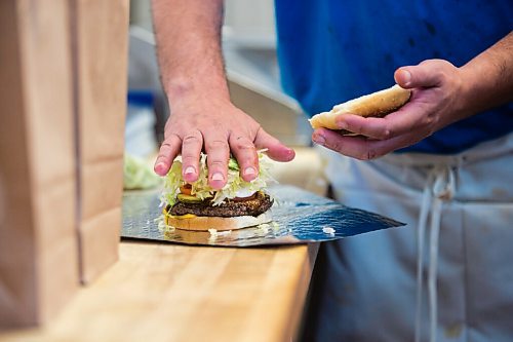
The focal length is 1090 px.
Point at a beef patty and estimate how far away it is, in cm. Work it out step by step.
Pixel: (226, 207)
Opposite edges: (168, 211), (272, 204)
Apparent size = √((272 - 168)² + (211 - 204)²) = 104 px
True size ≈ 10.7 cm
Depth = focal length · true size / apparent size = 1090 · 10.7 / 104 = 112.1 cm
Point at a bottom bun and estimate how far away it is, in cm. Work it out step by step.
Pixel: (215, 222)
Opposite edges: (165, 222), (272, 220)
Apparent size = √((272 - 165)² + (222 - 220)²) = 107 px
True size ≈ 10.9 cm
Depth = focal length · true size / apparent size = 1090 · 10.9 / 107 = 111.0 cm
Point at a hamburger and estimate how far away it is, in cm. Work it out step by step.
Pixel: (214, 201)
Opposite edges: (161, 201), (270, 196)
Apparent size = √((270 - 161)² + (201 - 196)²) = 109 px
True size ≈ 11.3 cm
Depth = focal length · true size / apparent size = 1090 · 11.3 / 109 = 113.0 cm
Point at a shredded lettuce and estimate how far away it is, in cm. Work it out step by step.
Pixel: (210, 192)
Opposite edges: (164, 187), (271, 176)
Apparent size = √((271 - 164)² + (187 - 176)²) = 108 px
True size ≈ 11.2 cm
Depth = focal length · true size / apparent size = 1090 · 11.2 / 108 = 113.0 cm
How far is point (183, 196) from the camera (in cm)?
114.8
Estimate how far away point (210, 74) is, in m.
1.26
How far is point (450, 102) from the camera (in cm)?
112.7
